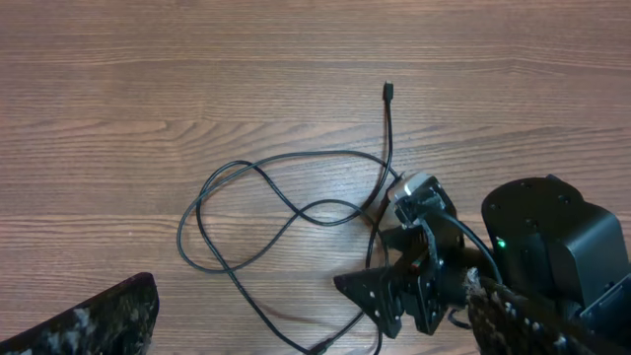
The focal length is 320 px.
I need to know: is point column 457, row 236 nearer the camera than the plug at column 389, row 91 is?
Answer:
Yes
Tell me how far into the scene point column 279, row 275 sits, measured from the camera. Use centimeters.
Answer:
39.5
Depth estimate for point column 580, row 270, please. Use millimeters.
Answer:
179
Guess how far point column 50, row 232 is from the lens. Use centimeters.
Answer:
39.1
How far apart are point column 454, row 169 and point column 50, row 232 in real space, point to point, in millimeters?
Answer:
520
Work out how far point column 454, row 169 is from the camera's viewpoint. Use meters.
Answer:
0.430
